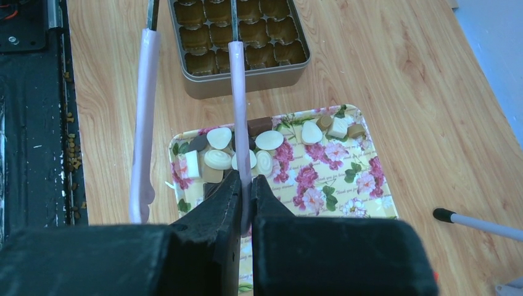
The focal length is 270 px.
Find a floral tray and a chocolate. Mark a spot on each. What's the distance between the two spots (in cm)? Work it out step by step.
Floral tray: pixel (345, 190), depth ≈ 38.9 cm
Chocolate: pixel (269, 140), depth ≈ 37.4 cm
Difference in the image plane ≈ 13.4 cm
Depth difference = 38.9 - 37.4 = 1.5 cm
Distance = √(difference in the image plane² + depth difference²) = √(13.4² + 1.5²) = 13.5 cm
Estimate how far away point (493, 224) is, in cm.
33.3
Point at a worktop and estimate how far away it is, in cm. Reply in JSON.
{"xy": [382, 74], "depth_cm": 46.5}
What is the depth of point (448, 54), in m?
0.505
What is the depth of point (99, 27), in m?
0.398
